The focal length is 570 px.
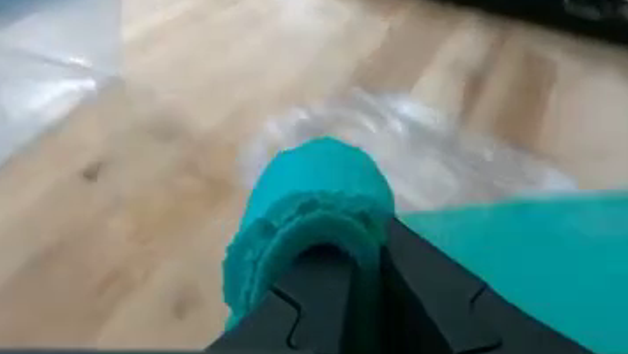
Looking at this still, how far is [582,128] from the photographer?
385mm

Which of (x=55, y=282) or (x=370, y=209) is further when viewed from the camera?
(x=55, y=282)

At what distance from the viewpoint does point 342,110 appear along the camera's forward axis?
0.374 meters

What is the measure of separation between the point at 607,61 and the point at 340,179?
46.0 cm

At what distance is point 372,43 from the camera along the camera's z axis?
1.514 ft

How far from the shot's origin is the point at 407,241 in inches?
3.67

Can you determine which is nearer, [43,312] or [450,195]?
[43,312]

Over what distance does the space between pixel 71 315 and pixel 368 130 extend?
0.203 metres

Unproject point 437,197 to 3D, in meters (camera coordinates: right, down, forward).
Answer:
(0.066, 0.011, 0.313)

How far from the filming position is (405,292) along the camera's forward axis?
7.6cm

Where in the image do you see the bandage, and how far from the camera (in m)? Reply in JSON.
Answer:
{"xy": [305, 220], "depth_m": 0.087}

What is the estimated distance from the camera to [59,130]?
32.8 cm

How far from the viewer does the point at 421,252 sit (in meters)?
0.088

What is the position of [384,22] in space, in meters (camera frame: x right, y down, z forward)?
(0.062, -0.136, 0.498)

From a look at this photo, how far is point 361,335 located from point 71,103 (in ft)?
1.009

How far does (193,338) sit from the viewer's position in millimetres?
228

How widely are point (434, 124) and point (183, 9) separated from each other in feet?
0.804

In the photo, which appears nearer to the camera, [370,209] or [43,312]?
[370,209]
